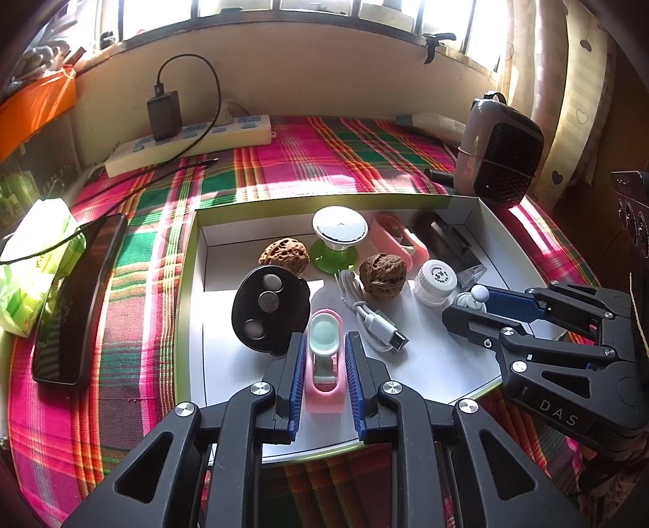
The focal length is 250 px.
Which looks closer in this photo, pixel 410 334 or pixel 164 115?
pixel 410 334

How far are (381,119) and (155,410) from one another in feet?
1.843

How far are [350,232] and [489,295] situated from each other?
0.327 feet

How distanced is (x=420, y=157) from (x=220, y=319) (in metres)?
0.352

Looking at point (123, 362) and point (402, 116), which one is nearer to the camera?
point (123, 362)

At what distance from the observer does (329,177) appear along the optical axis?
0.247 metres

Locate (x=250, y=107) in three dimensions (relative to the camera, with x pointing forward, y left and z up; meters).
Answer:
(0.355, 0.131, 0.297)

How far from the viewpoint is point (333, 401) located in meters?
0.096

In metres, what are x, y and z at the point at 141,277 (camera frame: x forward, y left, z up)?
(0.148, 0.134, -0.001)

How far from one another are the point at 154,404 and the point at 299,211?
0.500 feet

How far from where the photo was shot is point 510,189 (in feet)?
0.756

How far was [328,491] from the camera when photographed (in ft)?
0.283

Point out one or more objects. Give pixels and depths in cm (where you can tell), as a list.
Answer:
- black charger brick (164,115): 23.1 cm
- pink plastic clip (324,361): 10.4 cm
- cream power strip (187,140): 25.7 cm
- glossy black phone (77,300)
- plaid woven cloth (134,260): 15.7 cm

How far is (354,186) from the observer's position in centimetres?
24.2

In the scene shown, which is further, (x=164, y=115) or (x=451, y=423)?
(x=164, y=115)

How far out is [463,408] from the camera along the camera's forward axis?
2.44 inches

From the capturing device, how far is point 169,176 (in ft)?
0.783

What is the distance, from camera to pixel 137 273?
15.0 cm
